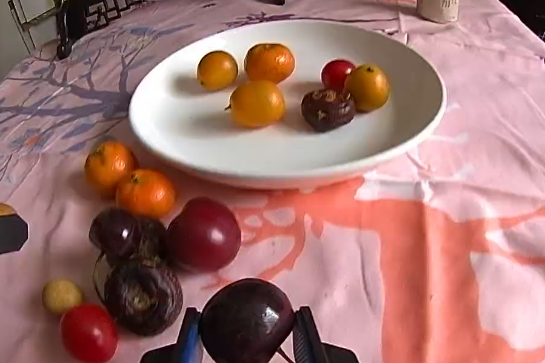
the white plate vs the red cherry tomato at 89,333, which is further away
white plate
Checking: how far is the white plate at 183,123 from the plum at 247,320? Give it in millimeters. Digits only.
229
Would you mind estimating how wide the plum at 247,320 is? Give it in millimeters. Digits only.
26
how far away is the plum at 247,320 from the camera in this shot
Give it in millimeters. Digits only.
108
